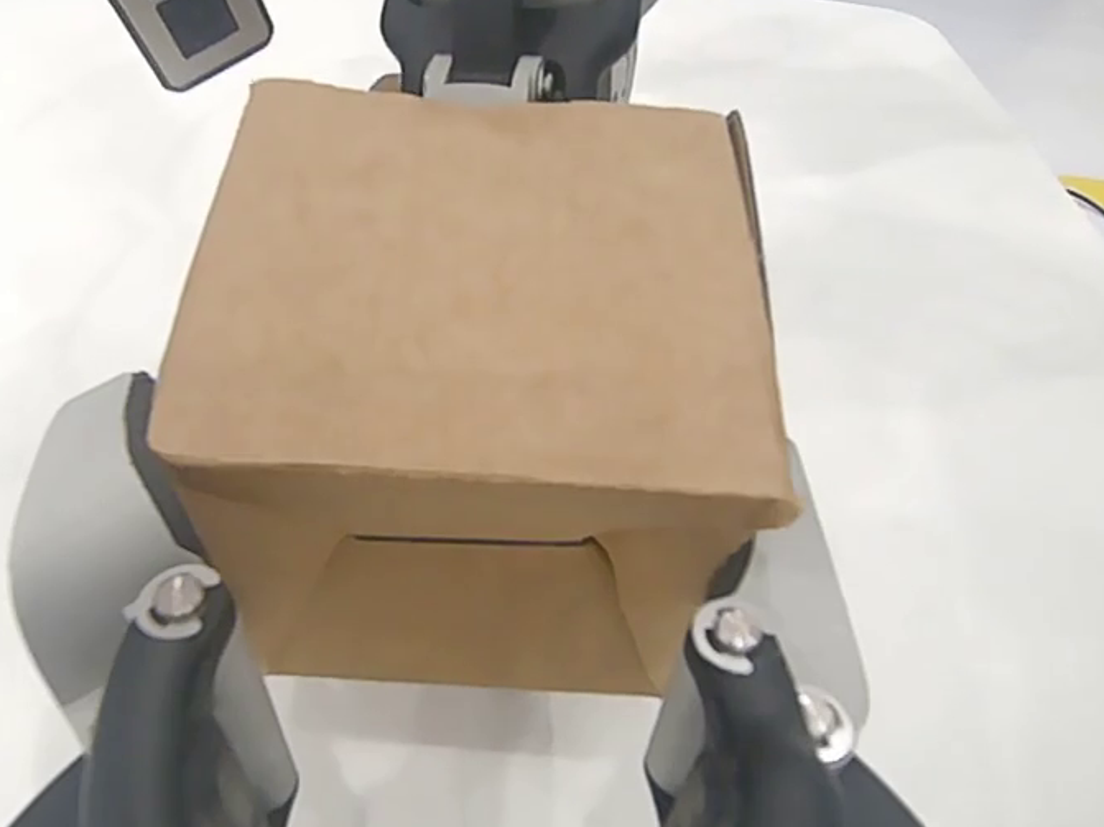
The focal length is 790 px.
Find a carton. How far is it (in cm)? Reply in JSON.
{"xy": [468, 334], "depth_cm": 10.3}
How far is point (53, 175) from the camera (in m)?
0.322
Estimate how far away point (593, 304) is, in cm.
10.8
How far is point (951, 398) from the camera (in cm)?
27.8
